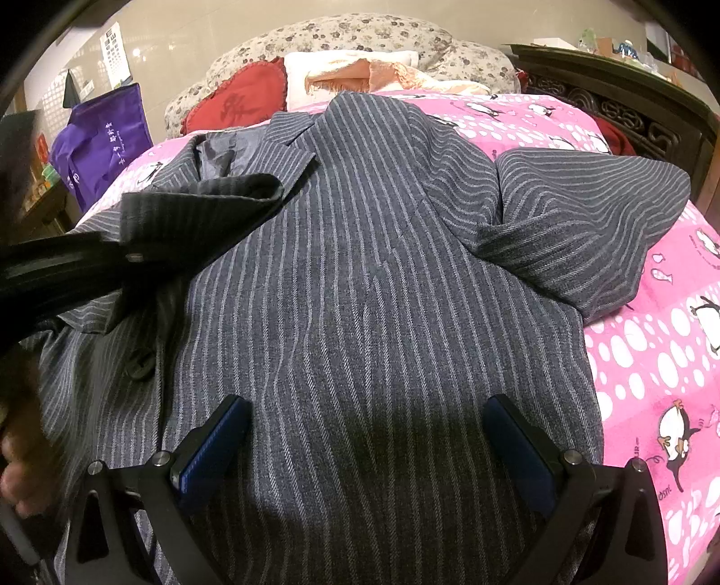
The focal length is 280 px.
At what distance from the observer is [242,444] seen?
0.096 metres

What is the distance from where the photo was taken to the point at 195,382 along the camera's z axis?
0.112 m

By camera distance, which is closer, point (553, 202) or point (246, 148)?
point (553, 202)

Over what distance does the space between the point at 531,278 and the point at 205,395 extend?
163 millimetres

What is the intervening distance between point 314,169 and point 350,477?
21.0 centimetres

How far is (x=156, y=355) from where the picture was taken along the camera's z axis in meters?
0.116

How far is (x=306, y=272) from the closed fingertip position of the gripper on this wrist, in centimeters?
7.2

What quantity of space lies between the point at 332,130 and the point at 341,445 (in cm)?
23.1

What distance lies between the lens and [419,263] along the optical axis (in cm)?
14.3

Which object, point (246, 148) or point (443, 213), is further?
point (246, 148)

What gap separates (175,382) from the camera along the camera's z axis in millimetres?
112

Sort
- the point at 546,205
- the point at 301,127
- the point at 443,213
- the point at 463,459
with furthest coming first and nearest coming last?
the point at 301,127 > the point at 443,213 > the point at 546,205 > the point at 463,459

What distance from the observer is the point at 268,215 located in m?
0.180

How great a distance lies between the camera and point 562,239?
10.2 cm

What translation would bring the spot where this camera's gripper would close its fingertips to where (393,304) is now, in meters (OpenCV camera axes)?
(0.014, -0.043, 0.001)

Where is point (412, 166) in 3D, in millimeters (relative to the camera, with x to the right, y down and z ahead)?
(37, -112, 180)

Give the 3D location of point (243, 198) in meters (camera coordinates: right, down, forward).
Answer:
(-0.074, -0.075, 0.151)

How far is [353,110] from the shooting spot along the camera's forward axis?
0.630 ft

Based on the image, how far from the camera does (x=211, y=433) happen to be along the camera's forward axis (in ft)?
0.254

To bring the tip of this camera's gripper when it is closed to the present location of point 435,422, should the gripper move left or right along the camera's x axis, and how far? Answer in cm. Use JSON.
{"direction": "right", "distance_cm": 2.7}

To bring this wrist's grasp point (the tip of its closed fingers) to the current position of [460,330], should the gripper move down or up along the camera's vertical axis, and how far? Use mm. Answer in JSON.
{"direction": "up", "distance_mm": 31}

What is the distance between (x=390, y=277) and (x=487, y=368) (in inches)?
2.59

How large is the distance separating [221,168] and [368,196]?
6.56 inches

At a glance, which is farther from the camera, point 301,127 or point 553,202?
point 301,127

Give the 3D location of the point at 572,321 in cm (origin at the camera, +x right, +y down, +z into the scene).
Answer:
(9.5, 0.1, 9.9)

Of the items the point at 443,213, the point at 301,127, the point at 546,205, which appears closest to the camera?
the point at 546,205

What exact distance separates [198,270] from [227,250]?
24 millimetres
